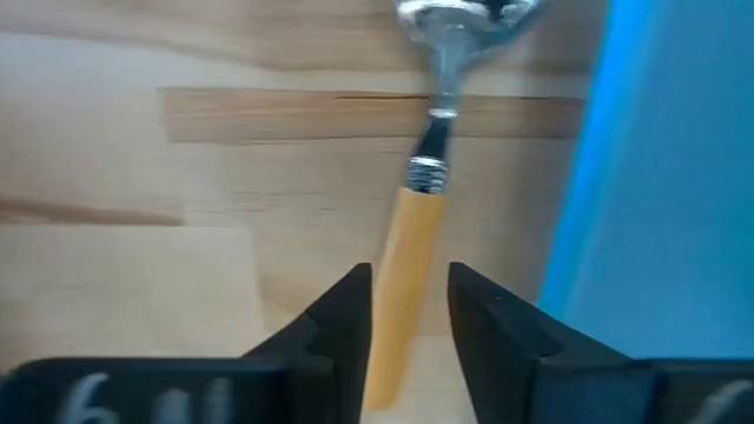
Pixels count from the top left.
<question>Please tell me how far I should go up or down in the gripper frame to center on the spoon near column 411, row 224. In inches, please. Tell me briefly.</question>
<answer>0.4 in up in the tool frame.</answer>
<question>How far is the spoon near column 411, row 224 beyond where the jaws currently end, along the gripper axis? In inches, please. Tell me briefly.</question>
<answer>0.7 in more.</answer>
